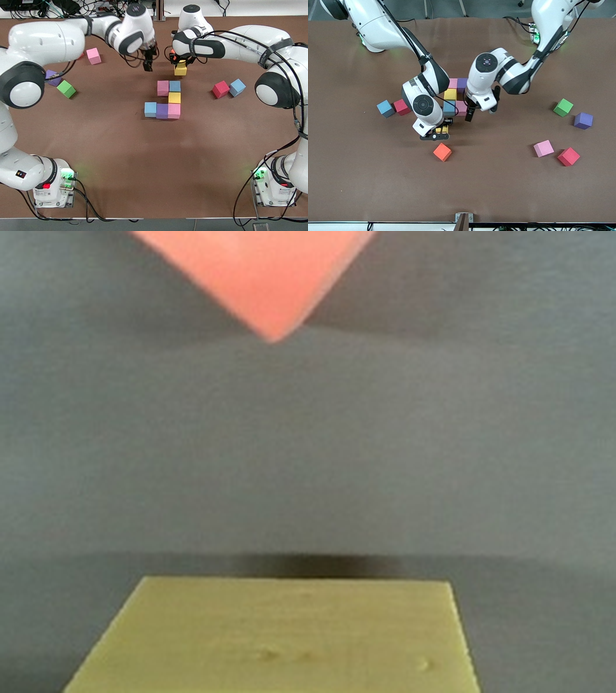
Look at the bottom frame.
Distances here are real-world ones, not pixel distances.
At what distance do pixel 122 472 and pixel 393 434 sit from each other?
6.3 cm

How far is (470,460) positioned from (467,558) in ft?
0.08

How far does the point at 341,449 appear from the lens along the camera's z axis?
0.21m

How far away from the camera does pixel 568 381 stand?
0.20 m

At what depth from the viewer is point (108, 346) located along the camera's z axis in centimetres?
20.6

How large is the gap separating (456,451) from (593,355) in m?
0.04

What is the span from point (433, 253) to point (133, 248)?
6.5cm

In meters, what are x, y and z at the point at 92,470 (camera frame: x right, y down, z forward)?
(-0.050, 0.002, 0.212)

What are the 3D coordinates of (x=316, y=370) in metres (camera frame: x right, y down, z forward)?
(0.002, -0.021, 0.205)

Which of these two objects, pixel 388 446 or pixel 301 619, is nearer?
pixel 301 619

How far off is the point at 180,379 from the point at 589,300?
93 millimetres

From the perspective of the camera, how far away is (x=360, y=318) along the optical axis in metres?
0.20

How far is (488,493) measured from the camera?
0.21 m

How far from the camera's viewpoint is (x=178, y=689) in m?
0.13

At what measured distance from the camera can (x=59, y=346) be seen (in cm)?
20.7

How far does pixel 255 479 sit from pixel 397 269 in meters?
0.06

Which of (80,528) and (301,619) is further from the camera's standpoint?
(80,528)

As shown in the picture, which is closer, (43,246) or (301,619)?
(301,619)

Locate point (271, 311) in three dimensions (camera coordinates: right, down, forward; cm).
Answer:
(-0.6, -2.4, 14.5)

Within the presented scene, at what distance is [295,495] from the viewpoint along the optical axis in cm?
21.1

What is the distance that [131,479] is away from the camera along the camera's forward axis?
0.21m
